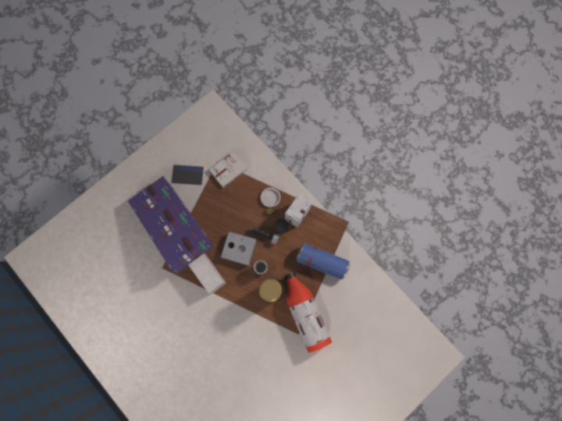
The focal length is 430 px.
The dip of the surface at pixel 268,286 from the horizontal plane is 0 deg.
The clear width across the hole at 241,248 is 2 centimeters.
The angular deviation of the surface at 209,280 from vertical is 90 deg.
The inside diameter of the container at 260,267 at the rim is 3 centimeters.
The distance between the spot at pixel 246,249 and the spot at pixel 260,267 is 6 centimeters.
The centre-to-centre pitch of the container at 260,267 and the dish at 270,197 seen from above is 19 centimeters.
